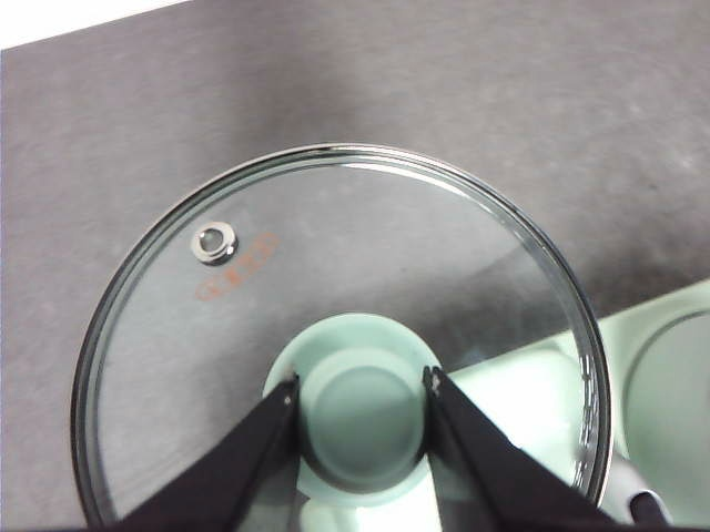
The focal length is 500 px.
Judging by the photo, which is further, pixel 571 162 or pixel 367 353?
pixel 571 162

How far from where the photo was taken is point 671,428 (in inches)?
10.76

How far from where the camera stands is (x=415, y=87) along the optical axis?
1.435 ft

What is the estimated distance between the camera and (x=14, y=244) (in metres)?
0.388

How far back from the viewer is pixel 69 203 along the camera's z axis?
39.7cm

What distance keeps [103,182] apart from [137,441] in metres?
0.202

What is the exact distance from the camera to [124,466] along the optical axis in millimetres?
355

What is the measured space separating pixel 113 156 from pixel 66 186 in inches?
1.69

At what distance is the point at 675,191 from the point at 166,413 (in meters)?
0.441

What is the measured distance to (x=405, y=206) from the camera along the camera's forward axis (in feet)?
1.349

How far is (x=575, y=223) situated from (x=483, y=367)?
180mm

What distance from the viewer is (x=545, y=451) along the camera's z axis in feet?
0.934

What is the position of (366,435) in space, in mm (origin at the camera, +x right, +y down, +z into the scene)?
(1, 35, 104)

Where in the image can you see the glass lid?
[334,255]

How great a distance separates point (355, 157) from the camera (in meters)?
0.170

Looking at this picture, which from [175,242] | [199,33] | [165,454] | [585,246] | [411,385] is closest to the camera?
[411,385]

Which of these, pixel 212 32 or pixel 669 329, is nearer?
pixel 669 329

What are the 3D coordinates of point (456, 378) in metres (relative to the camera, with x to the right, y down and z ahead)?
(0.055, 0.066, 0.298)
